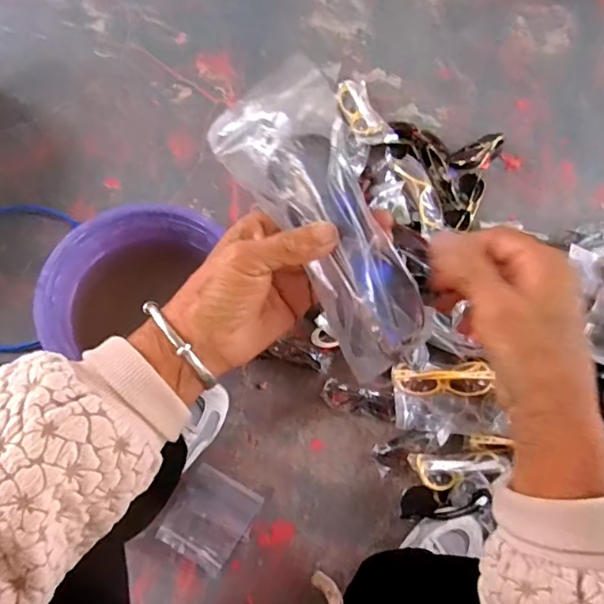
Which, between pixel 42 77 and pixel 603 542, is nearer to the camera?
pixel 603 542

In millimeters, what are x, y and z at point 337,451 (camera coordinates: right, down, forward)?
(53, 224, 773)

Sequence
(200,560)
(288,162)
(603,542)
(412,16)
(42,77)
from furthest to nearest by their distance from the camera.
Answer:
(412,16) > (42,77) > (200,560) > (288,162) > (603,542)

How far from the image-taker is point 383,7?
114.9 centimetres

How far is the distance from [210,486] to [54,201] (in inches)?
22.59

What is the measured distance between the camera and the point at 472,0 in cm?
118.8

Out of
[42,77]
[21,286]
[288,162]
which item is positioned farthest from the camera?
[42,77]

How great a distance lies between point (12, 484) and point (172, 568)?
1.743 ft

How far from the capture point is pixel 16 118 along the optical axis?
0.989m

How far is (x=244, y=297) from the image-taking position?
0.285m

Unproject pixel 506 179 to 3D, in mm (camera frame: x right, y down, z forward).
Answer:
(392, -236, 985)

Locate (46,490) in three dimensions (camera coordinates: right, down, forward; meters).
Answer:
(-0.121, 0.089, 0.242)

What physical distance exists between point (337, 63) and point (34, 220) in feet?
2.223

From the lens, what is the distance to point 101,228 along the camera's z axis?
29.87 inches

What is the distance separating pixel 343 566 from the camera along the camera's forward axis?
2.330 feet

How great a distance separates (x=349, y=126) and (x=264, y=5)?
1.274 ft

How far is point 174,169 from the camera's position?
913mm

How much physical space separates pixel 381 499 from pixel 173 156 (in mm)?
665

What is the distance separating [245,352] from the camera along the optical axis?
30.8 centimetres

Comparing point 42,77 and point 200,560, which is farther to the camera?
point 42,77

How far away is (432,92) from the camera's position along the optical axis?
3.561 ft

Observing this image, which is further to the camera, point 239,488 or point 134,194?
point 134,194

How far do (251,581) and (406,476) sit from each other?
0.264 m
